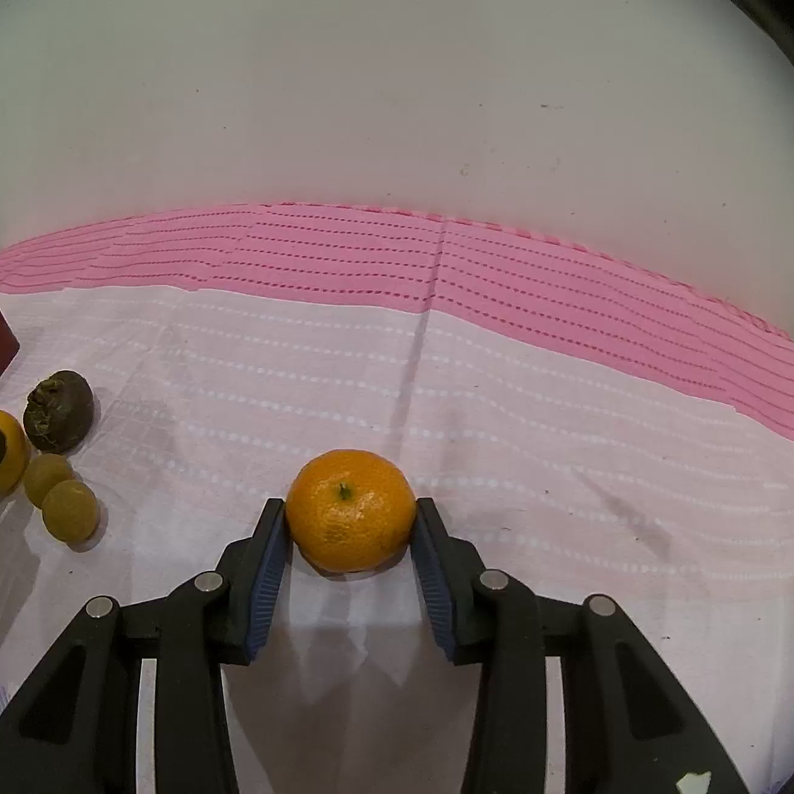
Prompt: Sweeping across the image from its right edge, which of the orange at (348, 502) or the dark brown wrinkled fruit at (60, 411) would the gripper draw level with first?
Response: the orange

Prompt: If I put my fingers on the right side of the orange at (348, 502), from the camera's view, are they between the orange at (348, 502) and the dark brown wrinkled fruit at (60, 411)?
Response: no

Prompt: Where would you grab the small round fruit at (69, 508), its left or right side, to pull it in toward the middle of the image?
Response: right

